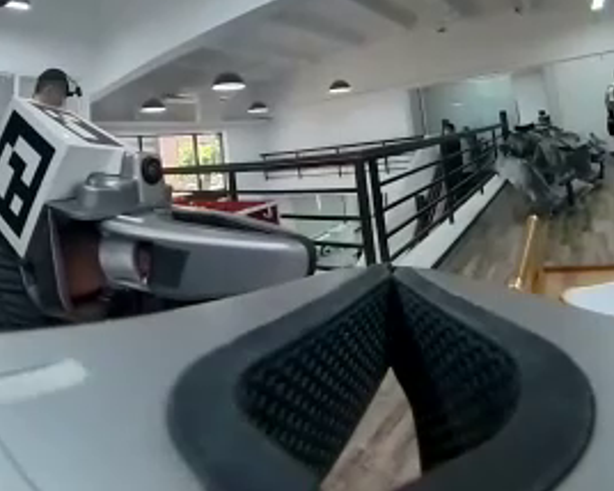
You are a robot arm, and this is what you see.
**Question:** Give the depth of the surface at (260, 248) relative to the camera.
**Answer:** approx. 0.18 meters

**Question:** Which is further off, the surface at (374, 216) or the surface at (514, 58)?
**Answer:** the surface at (514, 58)

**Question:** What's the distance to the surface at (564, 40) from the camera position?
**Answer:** approx. 3.79 meters

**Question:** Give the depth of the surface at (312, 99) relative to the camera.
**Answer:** approx. 5.34 meters

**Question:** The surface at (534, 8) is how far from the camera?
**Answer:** approx. 3.81 meters

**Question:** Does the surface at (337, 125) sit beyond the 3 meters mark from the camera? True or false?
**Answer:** true

